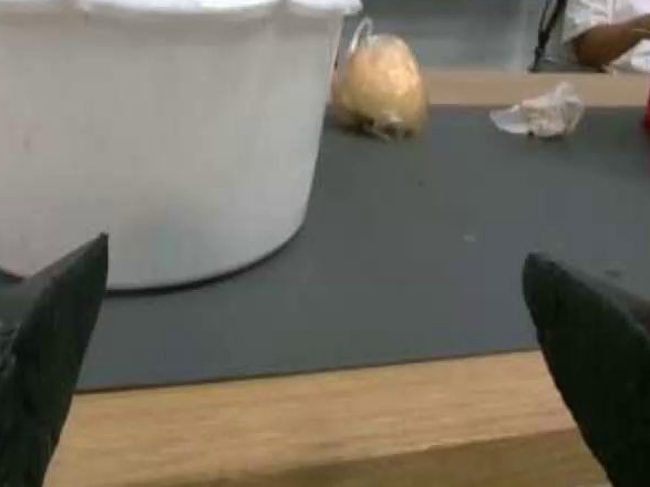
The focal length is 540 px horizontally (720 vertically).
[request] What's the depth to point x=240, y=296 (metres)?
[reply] 0.239 metres
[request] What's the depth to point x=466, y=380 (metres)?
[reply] 0.210 metres
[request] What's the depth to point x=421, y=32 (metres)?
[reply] 3.038 metres
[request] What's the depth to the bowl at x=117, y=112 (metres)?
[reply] 0.202 metres
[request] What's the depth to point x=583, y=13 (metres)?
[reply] 2.047 metres
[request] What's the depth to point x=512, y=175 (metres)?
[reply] 0.416 metres
